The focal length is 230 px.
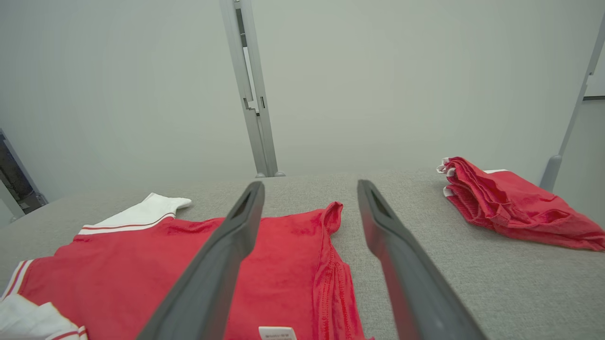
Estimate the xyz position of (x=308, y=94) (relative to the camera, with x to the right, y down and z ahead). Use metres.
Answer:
(0.025, -0.228, 0.720)

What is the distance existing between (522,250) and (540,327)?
0.10 m

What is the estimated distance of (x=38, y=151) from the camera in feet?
2.88

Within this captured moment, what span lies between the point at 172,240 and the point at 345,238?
24.5 cm

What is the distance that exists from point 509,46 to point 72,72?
1.34 m

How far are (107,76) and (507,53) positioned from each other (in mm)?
1218

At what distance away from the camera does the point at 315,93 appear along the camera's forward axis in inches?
28.24

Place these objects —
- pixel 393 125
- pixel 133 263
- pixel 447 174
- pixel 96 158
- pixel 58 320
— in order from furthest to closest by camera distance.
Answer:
pixel 96 158
pixel 393 125
pixel 447 174
pixel 133 263
pixel 58 320

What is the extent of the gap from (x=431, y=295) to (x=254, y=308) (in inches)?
8.59

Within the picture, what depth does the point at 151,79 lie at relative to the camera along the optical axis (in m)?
0.73

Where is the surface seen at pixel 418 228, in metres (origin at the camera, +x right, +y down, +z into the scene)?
(0.156, 0.080, 0.309)

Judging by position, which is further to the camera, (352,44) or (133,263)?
(352,44)

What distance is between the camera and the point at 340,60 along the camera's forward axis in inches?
26.53

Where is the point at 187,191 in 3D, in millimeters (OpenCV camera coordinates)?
(-234, 49, 484)

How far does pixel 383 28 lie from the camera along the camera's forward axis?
633 mm

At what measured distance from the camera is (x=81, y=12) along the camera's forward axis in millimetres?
665

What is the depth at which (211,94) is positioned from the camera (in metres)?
0.74

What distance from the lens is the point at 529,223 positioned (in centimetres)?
26.5

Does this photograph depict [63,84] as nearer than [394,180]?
No

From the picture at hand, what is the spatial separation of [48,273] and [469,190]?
1.938ft

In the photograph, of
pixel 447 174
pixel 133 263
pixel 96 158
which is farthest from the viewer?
pixel 96 158

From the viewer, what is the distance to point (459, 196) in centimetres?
33.9

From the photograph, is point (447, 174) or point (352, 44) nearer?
point (447, 174)
